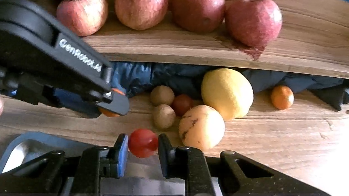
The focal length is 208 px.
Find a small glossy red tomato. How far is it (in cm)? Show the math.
Location: (143, 142)
Opposite edges: (143, 129), (143, 158)
Apparent span = 158 - 129 = 29 px
Physical span ≈ 2.0 cm
Depth = focal length · physical span / apparent span = 208 · 2.0 / 29 = 14.3 cm
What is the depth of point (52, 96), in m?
0.174
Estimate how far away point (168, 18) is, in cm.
26.9
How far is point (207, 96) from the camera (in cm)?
22.3
